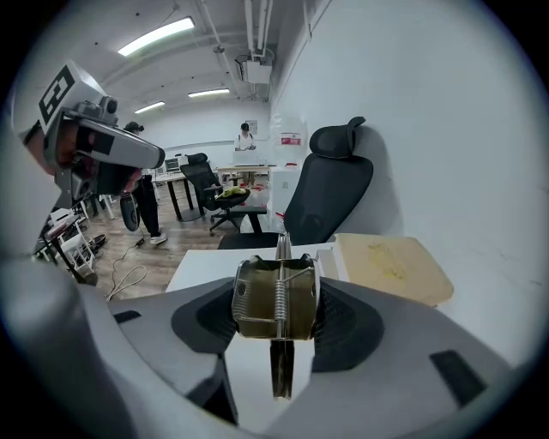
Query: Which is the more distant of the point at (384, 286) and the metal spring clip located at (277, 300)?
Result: point at (384, 286)
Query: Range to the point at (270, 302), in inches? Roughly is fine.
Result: 3
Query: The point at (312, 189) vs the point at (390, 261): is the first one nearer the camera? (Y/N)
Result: N
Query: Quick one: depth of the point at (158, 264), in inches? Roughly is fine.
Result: 46
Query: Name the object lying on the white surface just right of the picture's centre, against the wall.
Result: It is a light tan board with rounded corners.
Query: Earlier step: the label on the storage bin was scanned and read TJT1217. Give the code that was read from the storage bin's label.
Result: TJT1217
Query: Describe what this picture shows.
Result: A wide-angle view of an office-like room shows gripper jaws around a metal clip-like object over a white table, with desk chairs, a tan board and people in the background.
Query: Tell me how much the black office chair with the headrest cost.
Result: The photo doesn't show what the chair cost, so I can't tell.
